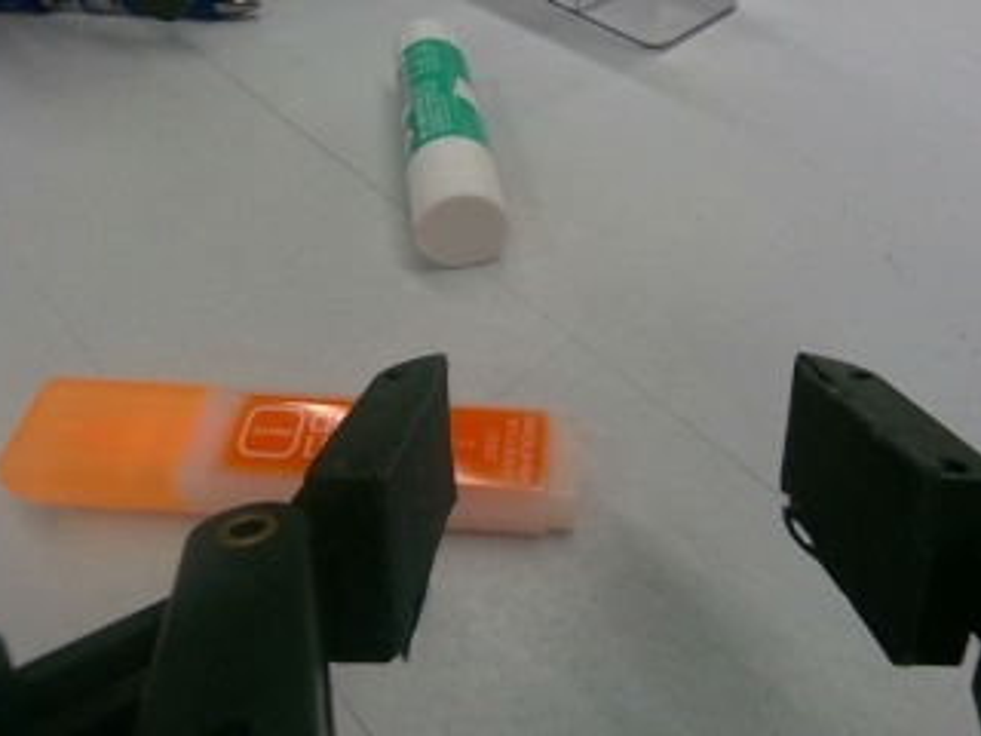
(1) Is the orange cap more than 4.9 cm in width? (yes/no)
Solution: No.
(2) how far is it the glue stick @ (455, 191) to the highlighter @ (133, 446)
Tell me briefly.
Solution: My estimate is 9 cm.
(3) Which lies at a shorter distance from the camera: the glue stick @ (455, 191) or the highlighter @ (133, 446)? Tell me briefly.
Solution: The closer one is the highlighter.
